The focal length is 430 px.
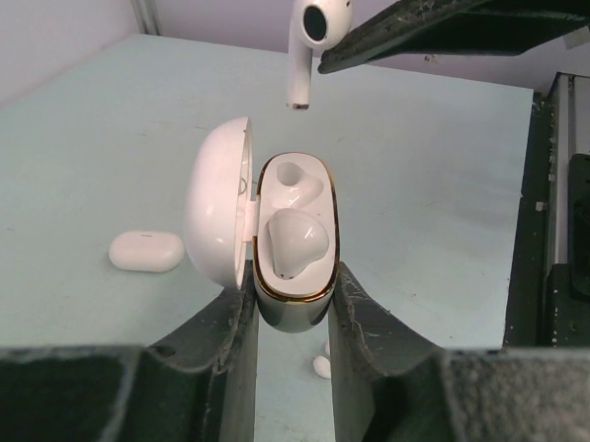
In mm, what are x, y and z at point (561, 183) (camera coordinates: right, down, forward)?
(279, -40, 433)

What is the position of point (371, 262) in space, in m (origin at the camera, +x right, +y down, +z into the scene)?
(0.068, 0.037, 0.376)

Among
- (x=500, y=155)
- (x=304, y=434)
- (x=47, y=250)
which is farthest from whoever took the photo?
(x=500, y=155)

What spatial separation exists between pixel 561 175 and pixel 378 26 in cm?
43.3

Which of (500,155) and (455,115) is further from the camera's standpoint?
(455,115)

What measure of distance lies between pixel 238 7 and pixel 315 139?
36.9 cm

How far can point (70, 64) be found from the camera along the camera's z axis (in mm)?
724

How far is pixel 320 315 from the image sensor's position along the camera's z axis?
114mm

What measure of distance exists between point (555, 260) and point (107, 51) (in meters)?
0.770

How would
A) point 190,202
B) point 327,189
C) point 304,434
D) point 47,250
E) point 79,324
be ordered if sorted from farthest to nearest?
1. point 47,250
2. point 79,324
3. point 304,434
4. point 327,189
5. point 190,202

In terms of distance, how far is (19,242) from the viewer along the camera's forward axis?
16.66 inches

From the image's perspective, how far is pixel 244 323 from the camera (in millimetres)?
92

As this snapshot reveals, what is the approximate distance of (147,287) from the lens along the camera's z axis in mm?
371

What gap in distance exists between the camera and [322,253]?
10.9 centimetres

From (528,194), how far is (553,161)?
7.2 centimetres

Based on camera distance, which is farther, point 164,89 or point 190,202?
point 164,89

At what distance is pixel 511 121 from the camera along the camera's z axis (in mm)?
524

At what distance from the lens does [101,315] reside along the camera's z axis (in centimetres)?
35.4

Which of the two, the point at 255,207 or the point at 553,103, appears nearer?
the point at 255,207

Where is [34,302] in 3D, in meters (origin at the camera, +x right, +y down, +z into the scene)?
(-0.224, 0.070, 0.368)

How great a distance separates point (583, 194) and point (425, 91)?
272 mm

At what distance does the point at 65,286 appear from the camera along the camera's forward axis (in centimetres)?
37.9

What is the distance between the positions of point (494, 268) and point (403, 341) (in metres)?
0.324
